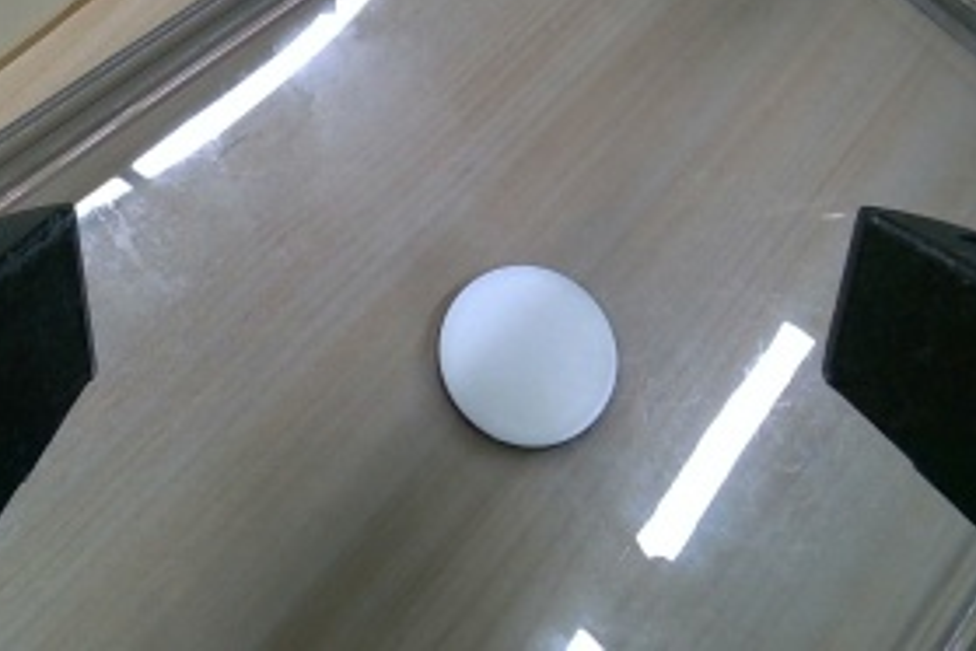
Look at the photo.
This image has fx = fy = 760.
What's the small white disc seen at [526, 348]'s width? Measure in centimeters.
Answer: 3.5 centimeters.
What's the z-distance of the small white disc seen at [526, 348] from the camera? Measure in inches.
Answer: 5.8 inches.
